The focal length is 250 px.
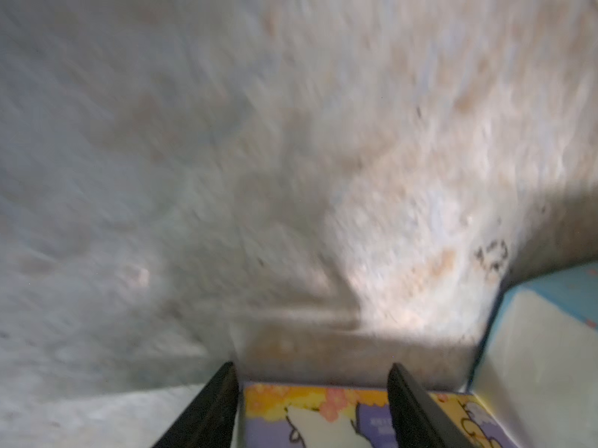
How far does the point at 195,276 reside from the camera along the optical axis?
82mm

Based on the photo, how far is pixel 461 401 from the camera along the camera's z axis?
0.128 meters

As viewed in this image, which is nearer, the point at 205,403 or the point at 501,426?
the point at 205,403

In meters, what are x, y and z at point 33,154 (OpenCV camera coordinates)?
(-0.063, -0.015, 0.063)

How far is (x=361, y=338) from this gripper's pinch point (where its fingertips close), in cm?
2.7

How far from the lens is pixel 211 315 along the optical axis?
8.9cm

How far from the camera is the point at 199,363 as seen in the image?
0.311ft

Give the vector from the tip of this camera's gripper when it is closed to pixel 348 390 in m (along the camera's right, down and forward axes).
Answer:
(0.017, 0.018, 0.016)

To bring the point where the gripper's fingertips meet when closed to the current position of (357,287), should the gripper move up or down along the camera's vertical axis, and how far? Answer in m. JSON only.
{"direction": "up", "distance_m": 0.028}

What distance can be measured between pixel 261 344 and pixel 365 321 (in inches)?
1.74

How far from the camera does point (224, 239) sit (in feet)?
0.263

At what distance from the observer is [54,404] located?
88mm

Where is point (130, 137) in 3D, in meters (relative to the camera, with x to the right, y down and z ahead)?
(-0.042, -0.020, 0.066)

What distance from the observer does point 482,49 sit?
0.076 metres

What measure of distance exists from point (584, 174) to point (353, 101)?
0.115m

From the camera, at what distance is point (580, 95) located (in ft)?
0.293

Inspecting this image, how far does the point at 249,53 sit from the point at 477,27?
0.068 metres

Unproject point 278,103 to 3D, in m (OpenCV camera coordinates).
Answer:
(-0.005, -0.031, 0.070)

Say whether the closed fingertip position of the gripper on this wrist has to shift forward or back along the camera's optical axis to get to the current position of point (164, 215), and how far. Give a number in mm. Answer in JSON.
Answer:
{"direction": "back", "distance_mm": 20}

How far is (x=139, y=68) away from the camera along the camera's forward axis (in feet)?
0.202

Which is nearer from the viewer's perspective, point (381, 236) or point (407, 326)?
point (381, 236)

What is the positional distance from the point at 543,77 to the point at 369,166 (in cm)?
6.9

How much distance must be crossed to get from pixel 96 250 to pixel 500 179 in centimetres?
14.0

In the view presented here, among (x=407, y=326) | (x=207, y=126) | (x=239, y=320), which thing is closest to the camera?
(x=207, y=126)

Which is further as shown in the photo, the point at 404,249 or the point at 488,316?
the point at 488,316

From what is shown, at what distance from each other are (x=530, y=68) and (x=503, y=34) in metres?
0.017

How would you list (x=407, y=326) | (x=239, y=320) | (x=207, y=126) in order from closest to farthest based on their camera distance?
1. (x=207, y=126)
2. (x=239, y=320)
3. (x=407, y=326)
